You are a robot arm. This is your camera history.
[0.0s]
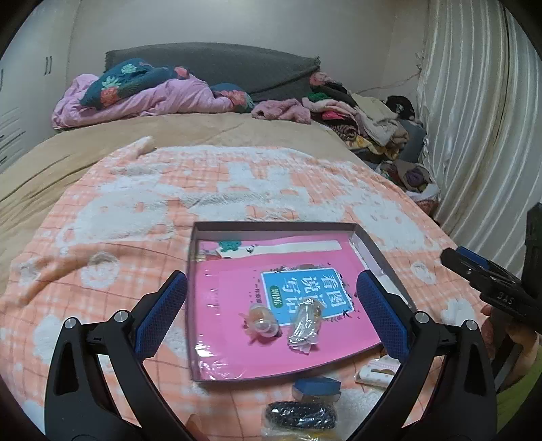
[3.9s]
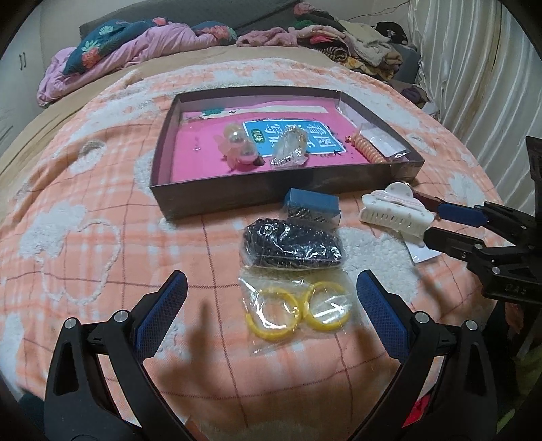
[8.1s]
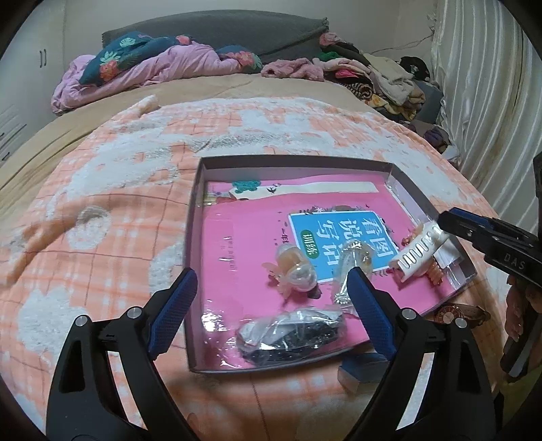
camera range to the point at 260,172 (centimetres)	27.1
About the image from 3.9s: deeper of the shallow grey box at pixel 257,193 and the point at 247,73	point at 247,73
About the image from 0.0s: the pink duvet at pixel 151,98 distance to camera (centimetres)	101.7
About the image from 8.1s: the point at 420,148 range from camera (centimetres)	49.5
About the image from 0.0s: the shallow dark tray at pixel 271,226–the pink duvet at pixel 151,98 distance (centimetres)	126.8
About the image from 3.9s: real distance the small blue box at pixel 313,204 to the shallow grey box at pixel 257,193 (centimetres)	4.8
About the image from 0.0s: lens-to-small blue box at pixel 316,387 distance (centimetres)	14.9
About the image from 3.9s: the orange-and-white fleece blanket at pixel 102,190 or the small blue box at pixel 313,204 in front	small blue box
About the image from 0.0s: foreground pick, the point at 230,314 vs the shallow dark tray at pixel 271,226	point at 230,314
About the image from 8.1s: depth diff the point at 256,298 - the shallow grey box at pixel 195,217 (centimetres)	-2.6
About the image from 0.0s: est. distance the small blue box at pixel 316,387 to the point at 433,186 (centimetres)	168.0
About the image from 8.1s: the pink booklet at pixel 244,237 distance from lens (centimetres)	20.6
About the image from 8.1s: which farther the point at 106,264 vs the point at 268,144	point at 268,144
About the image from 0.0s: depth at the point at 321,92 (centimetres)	157.4
